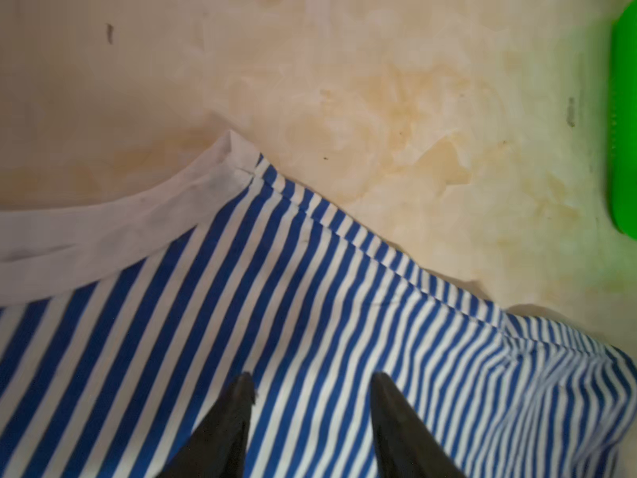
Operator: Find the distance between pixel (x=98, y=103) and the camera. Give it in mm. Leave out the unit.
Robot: 91
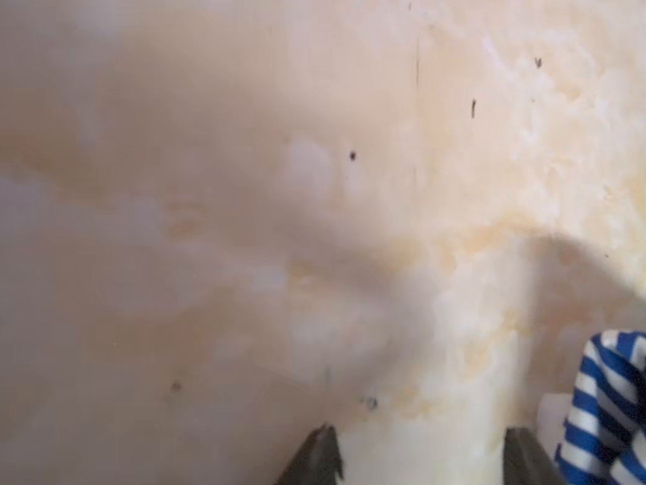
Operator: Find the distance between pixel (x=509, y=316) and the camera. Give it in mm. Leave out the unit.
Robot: 133
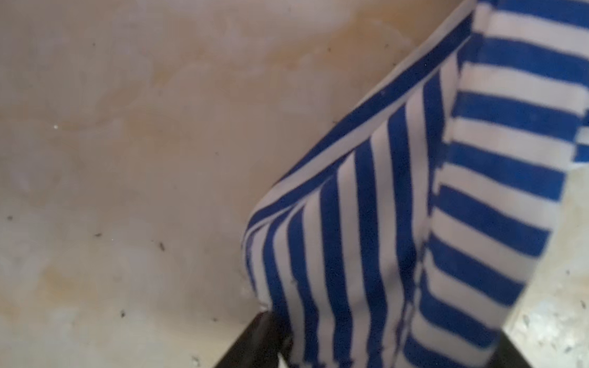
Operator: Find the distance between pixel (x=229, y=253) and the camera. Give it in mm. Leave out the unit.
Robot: 126
